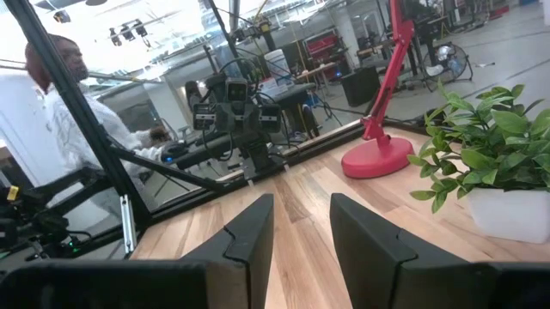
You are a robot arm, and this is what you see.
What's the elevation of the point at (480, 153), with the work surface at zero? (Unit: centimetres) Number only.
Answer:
11.8
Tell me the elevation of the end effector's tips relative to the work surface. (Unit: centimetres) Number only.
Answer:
20.8
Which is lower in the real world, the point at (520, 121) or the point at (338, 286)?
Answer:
point at (338, 286)
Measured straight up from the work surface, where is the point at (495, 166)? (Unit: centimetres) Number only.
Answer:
11.2
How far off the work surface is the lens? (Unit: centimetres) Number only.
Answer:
26.0
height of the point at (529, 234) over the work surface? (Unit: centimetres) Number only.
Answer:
1.8
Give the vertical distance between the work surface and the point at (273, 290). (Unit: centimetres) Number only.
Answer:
0.0
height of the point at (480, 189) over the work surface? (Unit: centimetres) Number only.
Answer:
7.5
